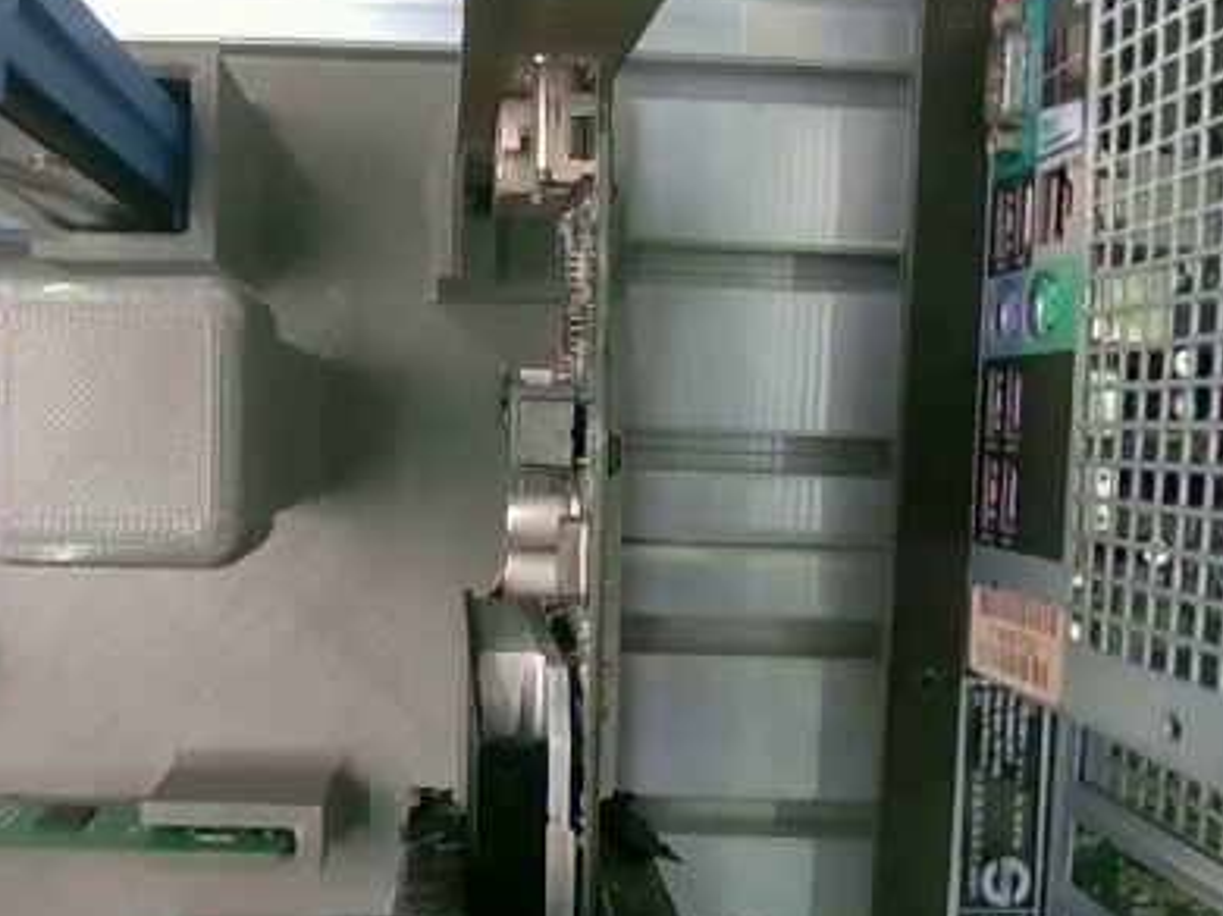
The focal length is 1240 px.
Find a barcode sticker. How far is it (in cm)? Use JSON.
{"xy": [1017, 628], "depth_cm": 22.7}
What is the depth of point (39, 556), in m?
0.123
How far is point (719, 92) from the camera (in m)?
0.264
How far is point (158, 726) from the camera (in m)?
0.264
